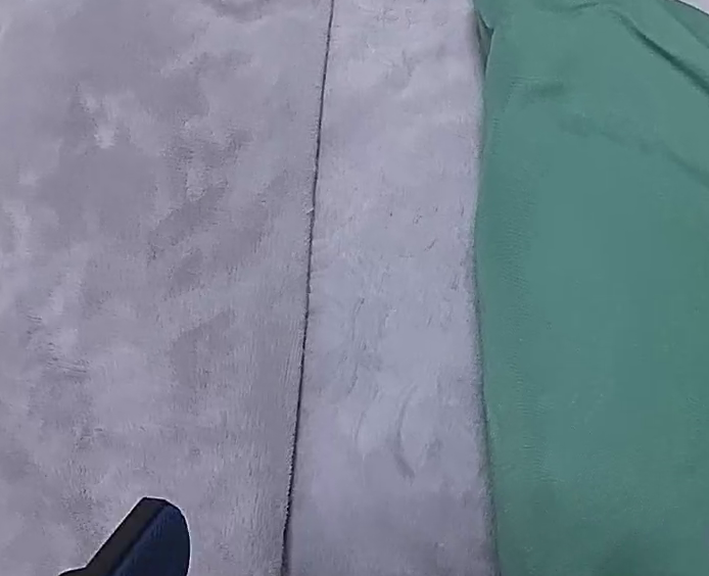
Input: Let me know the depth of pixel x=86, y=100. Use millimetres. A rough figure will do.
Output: 299 mm
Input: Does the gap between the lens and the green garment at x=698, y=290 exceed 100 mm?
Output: yes
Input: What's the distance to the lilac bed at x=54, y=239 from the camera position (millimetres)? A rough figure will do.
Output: 275 mm
